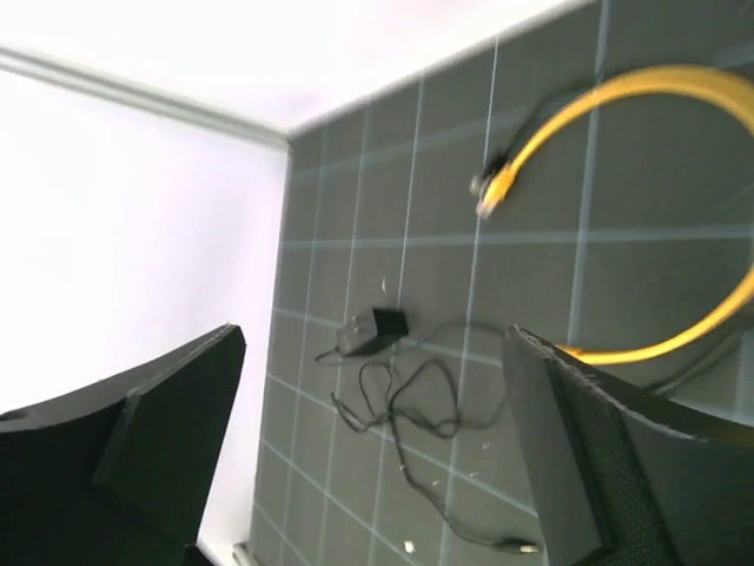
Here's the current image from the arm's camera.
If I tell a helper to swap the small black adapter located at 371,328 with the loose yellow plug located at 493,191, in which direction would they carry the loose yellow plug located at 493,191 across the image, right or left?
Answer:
left
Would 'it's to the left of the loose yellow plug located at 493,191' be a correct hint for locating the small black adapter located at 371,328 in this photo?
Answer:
yes
